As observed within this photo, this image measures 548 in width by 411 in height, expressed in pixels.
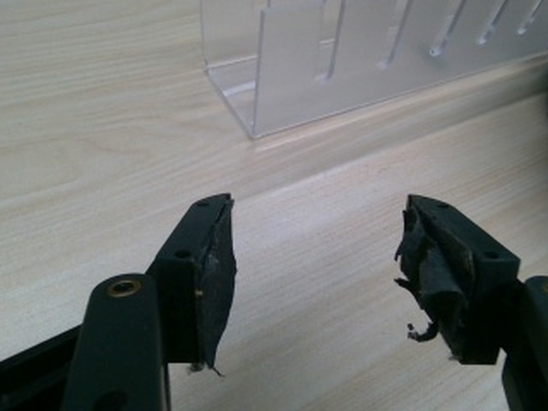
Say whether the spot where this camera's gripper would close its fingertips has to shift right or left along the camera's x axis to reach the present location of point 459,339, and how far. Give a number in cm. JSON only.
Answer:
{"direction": "right", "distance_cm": 2.5}

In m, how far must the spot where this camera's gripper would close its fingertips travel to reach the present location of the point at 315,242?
0.051

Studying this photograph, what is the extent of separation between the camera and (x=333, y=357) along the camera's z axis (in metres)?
0.135

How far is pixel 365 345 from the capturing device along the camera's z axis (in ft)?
0.455

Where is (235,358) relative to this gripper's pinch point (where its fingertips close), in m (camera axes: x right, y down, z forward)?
(-0.027, 0.047, 0.019)

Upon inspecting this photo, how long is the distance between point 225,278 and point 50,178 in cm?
11.9

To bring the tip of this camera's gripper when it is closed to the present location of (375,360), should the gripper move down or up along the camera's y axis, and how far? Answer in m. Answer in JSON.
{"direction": "down", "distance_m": 0.050}

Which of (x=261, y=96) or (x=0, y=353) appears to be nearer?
(x=0, y=353)

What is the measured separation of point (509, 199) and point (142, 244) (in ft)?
0.593

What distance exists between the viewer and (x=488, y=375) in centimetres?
13.6

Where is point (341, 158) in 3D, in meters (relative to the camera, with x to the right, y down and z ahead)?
(0.036, -0.025, 0.194)

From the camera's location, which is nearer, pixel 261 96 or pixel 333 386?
pixel 333 386

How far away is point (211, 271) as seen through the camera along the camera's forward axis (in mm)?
80

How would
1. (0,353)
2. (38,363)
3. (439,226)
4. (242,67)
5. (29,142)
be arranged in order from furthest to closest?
(242,67), (29,142), (0,353), (439,226), (38,363)

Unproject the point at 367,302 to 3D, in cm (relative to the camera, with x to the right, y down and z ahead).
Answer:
(3.8, 3.9, 14.9)

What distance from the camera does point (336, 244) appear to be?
16.3 centimetres

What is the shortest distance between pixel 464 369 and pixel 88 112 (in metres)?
0.209

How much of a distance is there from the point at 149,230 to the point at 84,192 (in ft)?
0.117

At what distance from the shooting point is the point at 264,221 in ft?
0.545

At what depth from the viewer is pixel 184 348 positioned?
75mm

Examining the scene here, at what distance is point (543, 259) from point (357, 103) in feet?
0.407

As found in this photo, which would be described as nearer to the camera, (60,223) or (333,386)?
(333,386)

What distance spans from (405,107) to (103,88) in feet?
0.571

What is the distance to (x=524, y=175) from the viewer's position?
200 mm

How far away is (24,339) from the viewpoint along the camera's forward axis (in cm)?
12.9

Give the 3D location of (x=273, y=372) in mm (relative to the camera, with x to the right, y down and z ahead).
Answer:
(0, 59, 130)

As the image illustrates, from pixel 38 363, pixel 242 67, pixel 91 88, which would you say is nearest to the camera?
pixel 38 363
